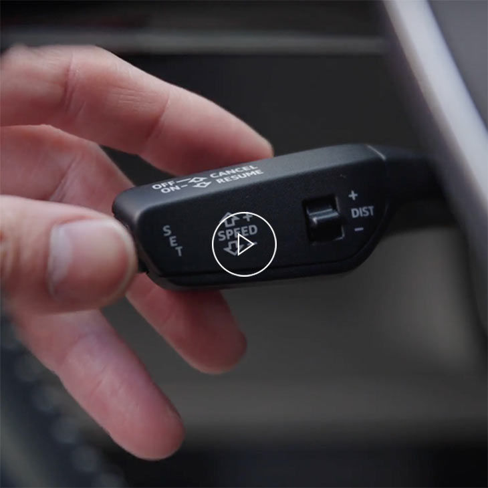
i wonder if the black plastic lever at (x=271, y=216) is wider than 68mm
No.

What's the grasp width for the switch button at (x=323, y=220)? A rough figure will do.
Roughly 10mm.

